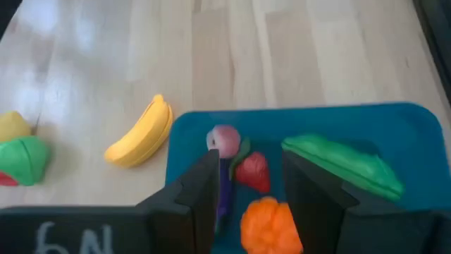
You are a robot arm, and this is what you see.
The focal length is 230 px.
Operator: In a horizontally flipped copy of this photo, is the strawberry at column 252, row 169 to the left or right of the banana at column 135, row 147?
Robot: left
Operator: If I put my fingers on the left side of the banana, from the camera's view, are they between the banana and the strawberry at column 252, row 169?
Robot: no
